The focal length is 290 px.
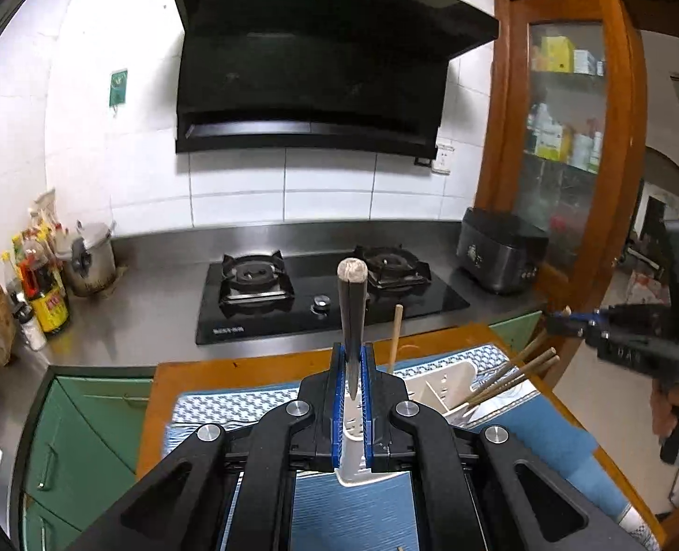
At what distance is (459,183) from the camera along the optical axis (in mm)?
1134

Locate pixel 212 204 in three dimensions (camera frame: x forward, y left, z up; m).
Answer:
(0.897, 0.435, 0.240)

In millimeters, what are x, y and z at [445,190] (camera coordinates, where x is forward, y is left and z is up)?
(1134, -449, 363)

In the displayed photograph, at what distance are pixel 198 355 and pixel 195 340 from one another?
0.154ft

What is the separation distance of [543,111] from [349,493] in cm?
132.8

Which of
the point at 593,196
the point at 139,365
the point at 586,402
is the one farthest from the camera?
the point at 586,402

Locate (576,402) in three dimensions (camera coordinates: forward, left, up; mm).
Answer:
(984, -1187, -648)

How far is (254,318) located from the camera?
0.682m

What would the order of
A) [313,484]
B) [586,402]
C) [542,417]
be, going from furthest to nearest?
[586,402]
[542,417]
[313,484]

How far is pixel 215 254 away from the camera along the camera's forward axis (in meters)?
0.950

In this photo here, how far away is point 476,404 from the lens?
30.8 cm

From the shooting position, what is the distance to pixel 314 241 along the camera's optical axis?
1044 mm

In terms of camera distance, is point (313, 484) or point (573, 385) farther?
point (573, 385)

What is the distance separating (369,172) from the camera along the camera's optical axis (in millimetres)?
1009

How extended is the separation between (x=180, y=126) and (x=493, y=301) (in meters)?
1.119

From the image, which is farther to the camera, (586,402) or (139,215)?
(586,402)

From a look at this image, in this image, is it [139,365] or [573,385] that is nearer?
[139,365]

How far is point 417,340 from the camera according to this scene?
0.622 metres

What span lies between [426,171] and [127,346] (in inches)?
45.75

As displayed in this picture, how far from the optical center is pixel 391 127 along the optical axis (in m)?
0.900

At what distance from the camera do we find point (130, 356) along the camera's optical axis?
1.656ft

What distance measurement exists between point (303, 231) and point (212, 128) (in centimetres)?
48.3

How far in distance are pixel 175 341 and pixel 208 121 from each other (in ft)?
2.099
